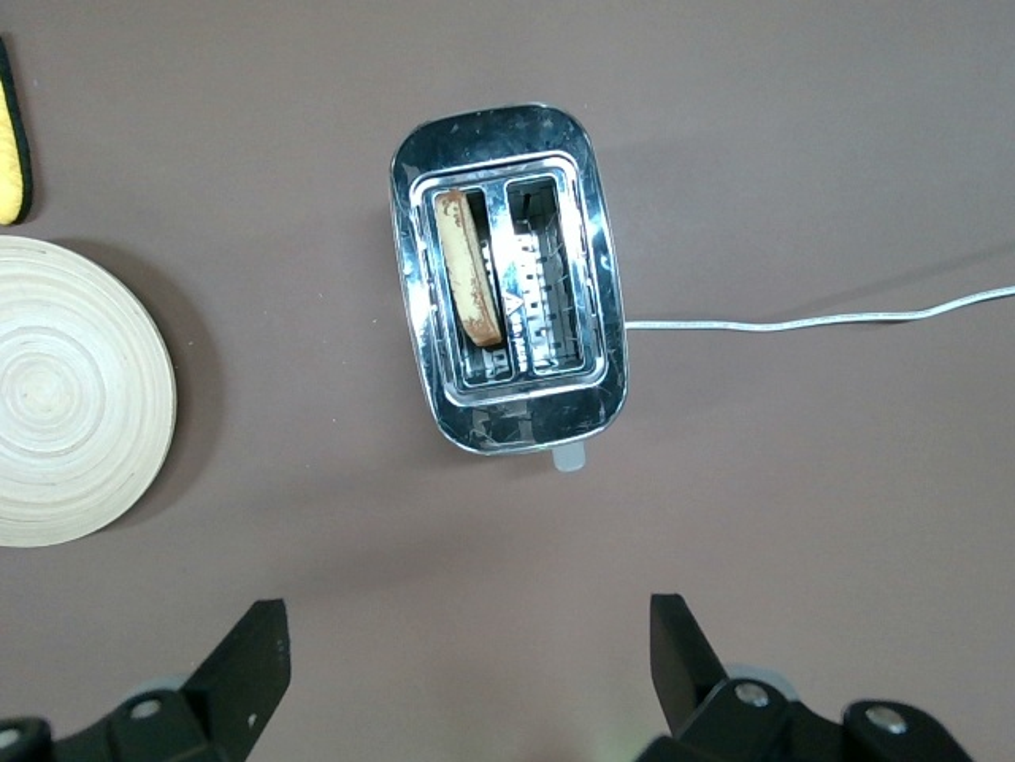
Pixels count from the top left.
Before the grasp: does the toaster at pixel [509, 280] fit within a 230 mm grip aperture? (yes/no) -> yes
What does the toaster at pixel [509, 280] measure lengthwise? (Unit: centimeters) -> 24.4 cm
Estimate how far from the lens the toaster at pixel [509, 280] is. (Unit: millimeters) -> 442 mm
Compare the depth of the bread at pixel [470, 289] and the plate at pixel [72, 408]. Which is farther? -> the plate
